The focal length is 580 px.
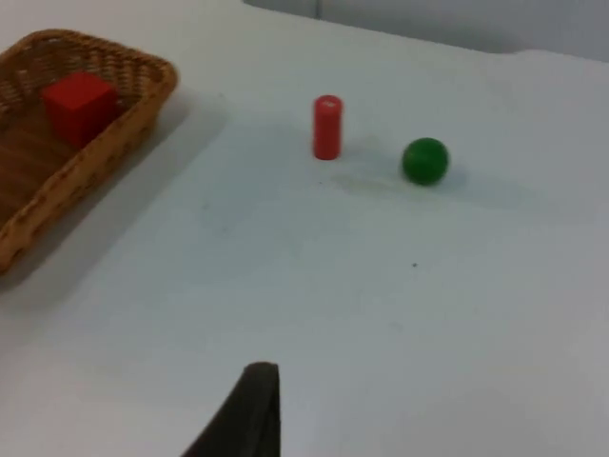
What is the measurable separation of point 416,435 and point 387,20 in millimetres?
565

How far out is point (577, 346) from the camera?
0.445 m

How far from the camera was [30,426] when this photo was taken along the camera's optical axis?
41.1cm

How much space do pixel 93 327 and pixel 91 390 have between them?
0.182 feet

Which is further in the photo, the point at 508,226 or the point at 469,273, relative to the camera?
the point at 508,226

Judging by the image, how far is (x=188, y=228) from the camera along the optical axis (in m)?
0.532

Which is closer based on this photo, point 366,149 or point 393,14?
point 366,149

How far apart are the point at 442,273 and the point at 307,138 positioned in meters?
0.216

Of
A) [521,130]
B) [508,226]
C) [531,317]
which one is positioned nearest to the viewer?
[531,317]

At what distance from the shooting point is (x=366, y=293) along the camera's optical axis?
48.0cm

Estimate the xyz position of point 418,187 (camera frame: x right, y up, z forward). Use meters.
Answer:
(0.111, 0.056, 0.562)

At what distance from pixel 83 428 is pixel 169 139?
0.317m

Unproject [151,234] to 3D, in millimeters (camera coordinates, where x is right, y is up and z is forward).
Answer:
(-138, 9, 527)

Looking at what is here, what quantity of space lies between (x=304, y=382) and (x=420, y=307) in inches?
4.50

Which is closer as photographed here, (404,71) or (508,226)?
(508,226)

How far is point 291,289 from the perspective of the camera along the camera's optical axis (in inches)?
19.06

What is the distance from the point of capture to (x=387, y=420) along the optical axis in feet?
1.338

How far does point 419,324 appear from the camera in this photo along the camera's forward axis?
0.460m

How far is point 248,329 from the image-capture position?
18.08 inches

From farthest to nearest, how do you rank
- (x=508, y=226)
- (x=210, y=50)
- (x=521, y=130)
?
(x=210, y=50) > (x=521, y=130) > (x=508, y=226)

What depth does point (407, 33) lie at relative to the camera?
773 mm

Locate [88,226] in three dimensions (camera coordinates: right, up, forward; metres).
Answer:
(-0.197, 0.017, 0.536)

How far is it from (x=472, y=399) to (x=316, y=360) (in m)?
0.116
